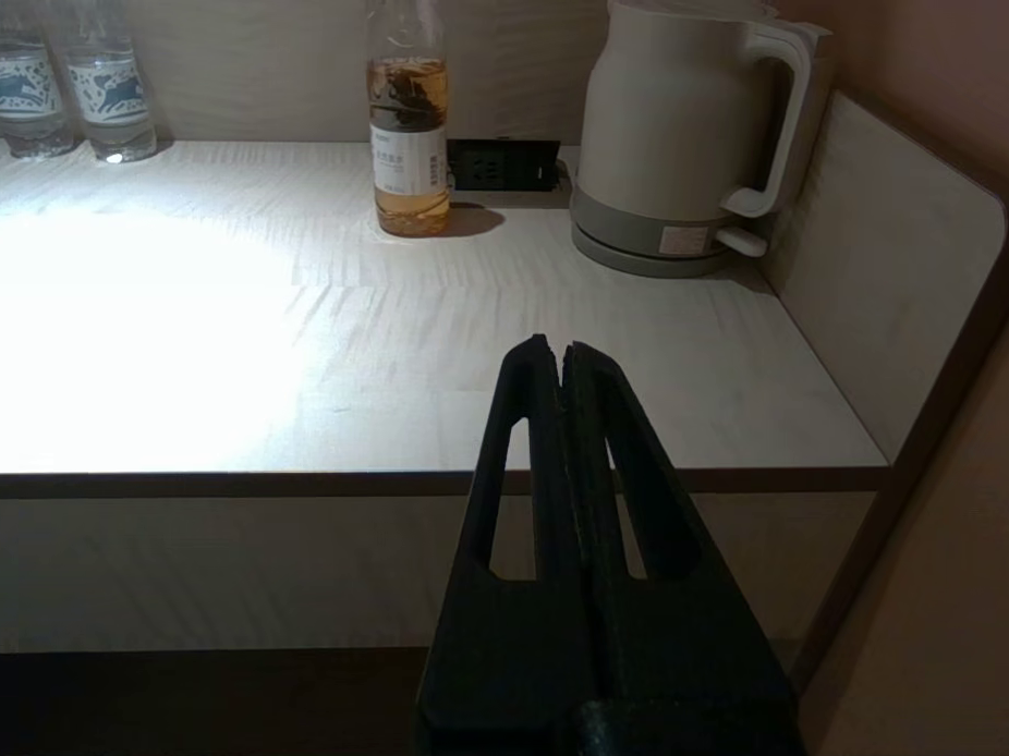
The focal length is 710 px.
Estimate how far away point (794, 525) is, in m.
0.438
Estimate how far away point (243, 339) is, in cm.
47.3
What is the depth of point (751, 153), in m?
0.512
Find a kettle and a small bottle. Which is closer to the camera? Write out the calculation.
Kettle: pixel (673, 178), depth ≈ 51.1 cm
Small bottle: pixel (97, 45), depth ≈ 65.3 cm
Comparison: 51.1 < 65.3
Closer to the camera: kettle
